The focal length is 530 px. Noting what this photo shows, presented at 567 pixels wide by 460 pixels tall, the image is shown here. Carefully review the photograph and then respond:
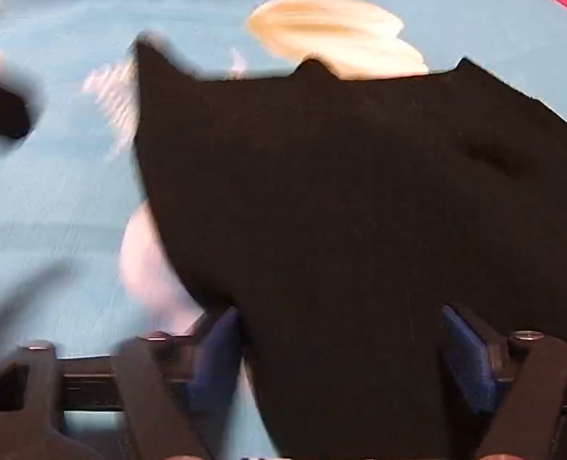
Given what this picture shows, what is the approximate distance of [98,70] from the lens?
0.769ft

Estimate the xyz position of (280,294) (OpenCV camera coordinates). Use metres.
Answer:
(-0.001, 0.019, 0.157)

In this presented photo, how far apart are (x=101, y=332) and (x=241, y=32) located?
0.23 meters

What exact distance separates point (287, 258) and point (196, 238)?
2.9 cm

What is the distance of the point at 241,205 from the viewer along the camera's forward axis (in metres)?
0.18

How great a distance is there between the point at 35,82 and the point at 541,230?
0.24 metres

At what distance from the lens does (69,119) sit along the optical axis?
0.676 ft

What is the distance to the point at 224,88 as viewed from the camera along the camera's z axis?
0.24 m

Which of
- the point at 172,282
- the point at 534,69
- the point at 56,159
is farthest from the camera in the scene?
the point at 534,69

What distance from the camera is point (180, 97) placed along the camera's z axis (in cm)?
22.7

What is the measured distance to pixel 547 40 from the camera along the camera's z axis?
42.1 cm

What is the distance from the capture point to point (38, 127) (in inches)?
7.81

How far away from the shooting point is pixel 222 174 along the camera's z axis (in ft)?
0.65

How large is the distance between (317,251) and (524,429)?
0.364ft

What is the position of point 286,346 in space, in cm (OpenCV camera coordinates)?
(0.0, 3.2, 14.7)

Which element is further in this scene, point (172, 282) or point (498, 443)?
point (172, 282)

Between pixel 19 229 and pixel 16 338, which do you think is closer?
pixel 16 338

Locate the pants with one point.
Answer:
(403, 218)

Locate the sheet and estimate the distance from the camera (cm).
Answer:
[40,218], 17.0 cm
